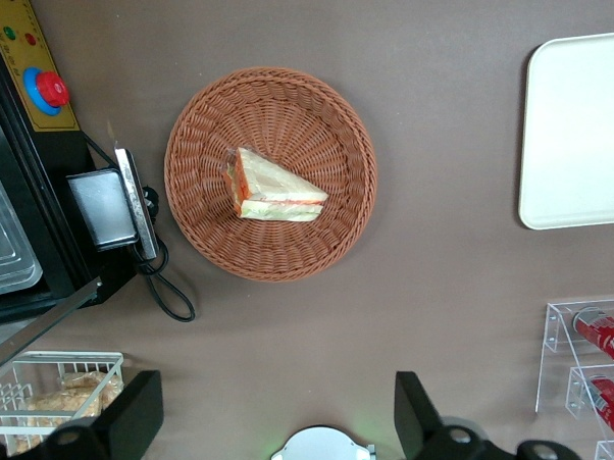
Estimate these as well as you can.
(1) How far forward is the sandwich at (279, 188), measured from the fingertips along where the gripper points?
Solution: About 36.1 cm.
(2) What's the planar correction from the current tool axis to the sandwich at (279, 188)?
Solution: Left: 2.7 cm and up: 7.3 cm.
